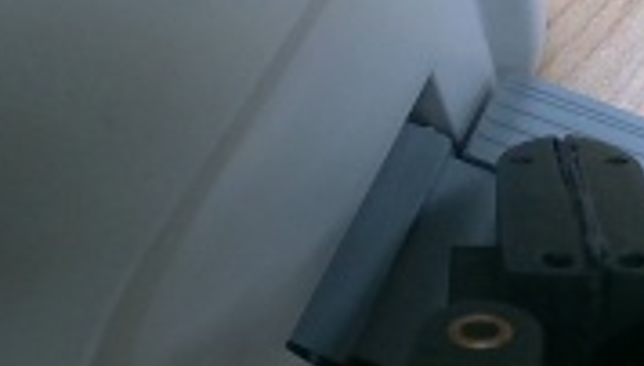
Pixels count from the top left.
The depth of the point at (540, 230) is 8.0 cm.
Along the camera's viewing axis, the point at (443, 88) is 10.3 cm out.
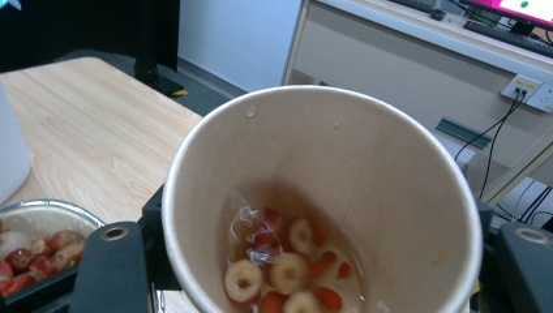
The depth of the point at (46, 82) is 50.3 cm.
Along the camera's viewing axis, the point at (545, 103) is 105.7 cm out.
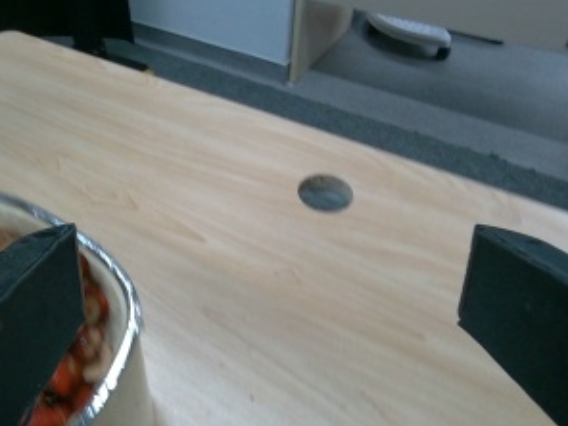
The depth of the point at (478, 119) is 156.7 cm.
Along the camera's viewing axis, the point at (455, 18) is 129.2 cm out.
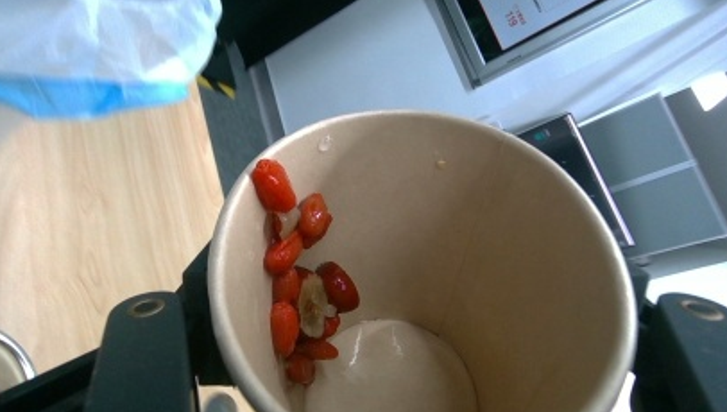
The depth of the point at (393, 212) is 12.7 cm.
Along the camera's viewing axis, the point at (269, 119) is 183.7 cm out.
